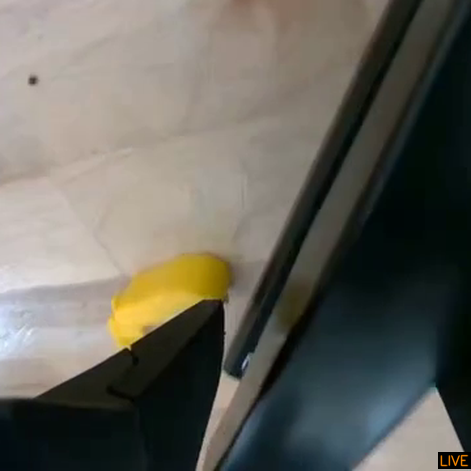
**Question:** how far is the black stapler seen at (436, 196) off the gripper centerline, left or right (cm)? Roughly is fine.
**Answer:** right by 1 cm

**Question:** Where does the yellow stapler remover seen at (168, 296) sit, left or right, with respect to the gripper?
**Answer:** left

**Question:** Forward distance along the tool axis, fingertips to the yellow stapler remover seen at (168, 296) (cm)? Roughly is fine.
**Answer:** ~2 cm

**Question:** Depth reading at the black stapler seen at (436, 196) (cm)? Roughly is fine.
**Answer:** ~6 cm

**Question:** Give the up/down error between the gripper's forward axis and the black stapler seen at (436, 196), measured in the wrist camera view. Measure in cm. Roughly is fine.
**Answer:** up by 4 cm

